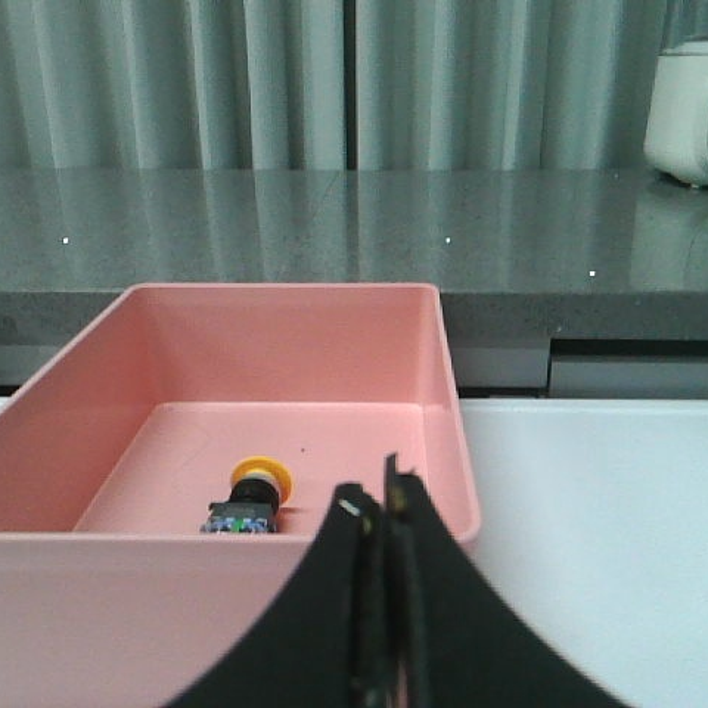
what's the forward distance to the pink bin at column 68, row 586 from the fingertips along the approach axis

The pink bin at column 68, row 586: 13.8 cm.

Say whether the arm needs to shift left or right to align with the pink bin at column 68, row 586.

left

